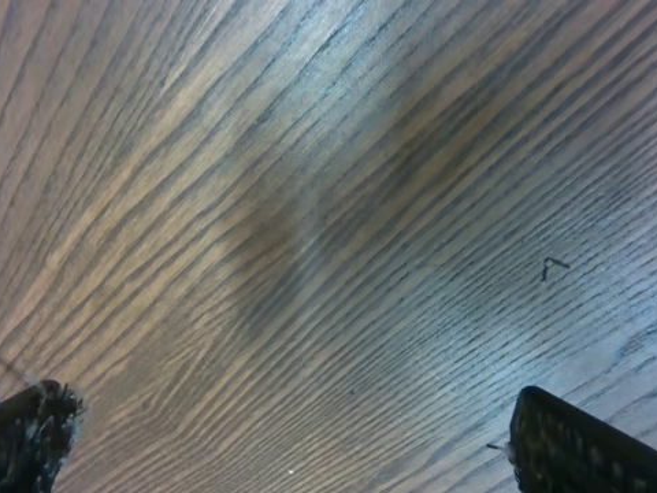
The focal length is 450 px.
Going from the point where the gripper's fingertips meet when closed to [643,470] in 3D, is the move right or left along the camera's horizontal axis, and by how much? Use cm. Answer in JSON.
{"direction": "right", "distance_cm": 5.2}

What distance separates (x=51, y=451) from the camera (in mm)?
81

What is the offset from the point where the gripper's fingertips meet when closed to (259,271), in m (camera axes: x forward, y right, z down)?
(0.072, -0.020, -0.025)

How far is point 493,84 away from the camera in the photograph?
13.1cm

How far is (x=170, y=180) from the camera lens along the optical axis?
0.523 ft

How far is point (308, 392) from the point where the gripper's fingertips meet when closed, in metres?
0.092

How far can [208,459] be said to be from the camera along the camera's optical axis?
208 mm

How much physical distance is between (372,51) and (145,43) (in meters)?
0.075

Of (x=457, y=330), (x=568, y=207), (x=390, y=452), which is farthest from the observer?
(x=390, y=452)

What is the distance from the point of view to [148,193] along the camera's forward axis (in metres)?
0.163

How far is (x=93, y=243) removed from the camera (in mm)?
175

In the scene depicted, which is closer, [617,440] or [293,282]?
[617,440]

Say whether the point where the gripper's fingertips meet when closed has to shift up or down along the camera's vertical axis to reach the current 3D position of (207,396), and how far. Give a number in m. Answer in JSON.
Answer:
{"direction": "down", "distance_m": 0.032}

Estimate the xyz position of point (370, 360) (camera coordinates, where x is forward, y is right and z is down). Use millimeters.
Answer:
(172, 16, 44)

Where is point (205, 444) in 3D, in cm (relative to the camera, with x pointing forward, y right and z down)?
(20.5, -5.8, 9.3)

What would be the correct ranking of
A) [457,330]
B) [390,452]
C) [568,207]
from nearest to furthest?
[568,207] → [457,330] → [390,452]

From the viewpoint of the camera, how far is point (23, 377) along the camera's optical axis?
0.696ft

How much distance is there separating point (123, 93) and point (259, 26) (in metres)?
0.055

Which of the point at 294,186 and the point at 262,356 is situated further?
the point at 262,356

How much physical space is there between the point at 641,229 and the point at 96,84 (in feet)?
0.603

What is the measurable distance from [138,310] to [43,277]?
47 mm

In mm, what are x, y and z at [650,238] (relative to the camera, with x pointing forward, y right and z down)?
(139, 96, -2)

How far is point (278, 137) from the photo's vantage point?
0.147m

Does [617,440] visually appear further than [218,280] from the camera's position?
No

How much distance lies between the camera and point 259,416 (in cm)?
19.3

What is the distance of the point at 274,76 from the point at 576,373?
0.144m

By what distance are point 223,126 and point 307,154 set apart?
3.0cm
